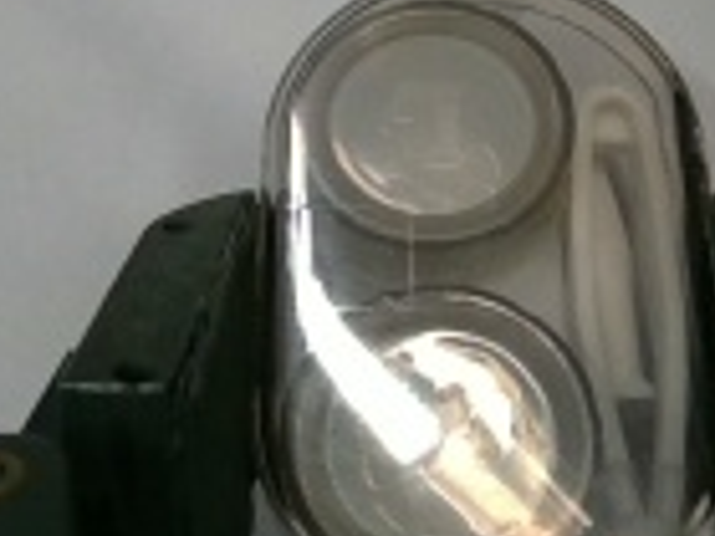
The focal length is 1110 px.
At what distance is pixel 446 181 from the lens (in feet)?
0.284

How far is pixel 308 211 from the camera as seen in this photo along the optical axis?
0.087 m

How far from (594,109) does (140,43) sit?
62 millimetres

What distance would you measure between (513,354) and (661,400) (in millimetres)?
11

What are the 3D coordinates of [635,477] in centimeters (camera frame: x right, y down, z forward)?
(2.0, 1.5, 7.8)

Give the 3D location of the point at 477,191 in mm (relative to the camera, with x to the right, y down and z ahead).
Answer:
(9, -6, 86)

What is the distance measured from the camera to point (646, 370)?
8.1 centimetres

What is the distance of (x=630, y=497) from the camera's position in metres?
0.078

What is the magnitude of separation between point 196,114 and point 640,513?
7.0cm

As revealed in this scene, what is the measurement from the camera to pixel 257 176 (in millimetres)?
122

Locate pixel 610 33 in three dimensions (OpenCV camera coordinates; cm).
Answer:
(2.1, -1.9, 9.1)

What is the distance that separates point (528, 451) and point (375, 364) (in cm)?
1.3

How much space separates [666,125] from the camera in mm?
88

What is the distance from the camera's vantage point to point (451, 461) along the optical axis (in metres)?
0.078

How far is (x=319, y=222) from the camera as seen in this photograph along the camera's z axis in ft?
0.284

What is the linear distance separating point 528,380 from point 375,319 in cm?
1.2

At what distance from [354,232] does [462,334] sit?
12 mm

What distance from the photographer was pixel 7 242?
4.68 inches
